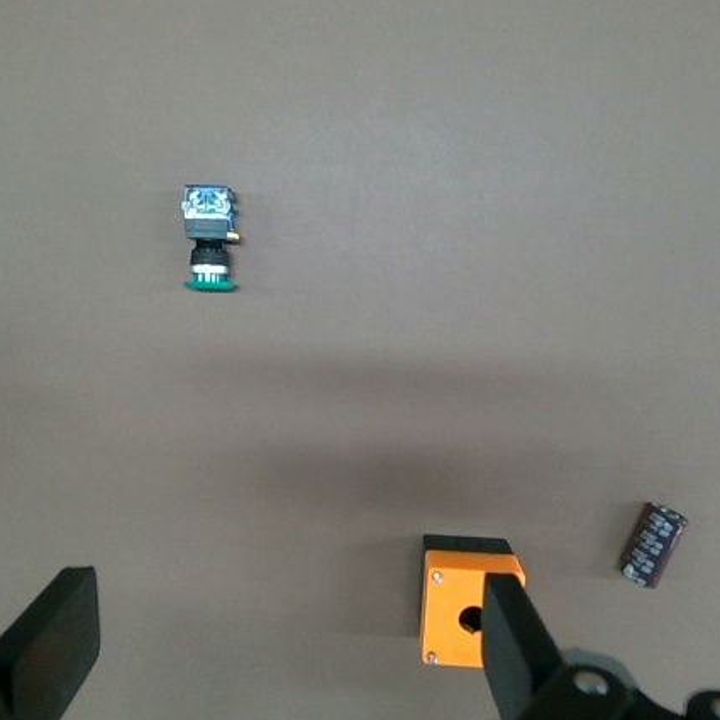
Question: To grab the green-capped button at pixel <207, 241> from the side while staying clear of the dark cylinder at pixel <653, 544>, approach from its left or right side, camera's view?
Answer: Left

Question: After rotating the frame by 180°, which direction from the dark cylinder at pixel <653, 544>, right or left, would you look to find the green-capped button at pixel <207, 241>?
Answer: Right

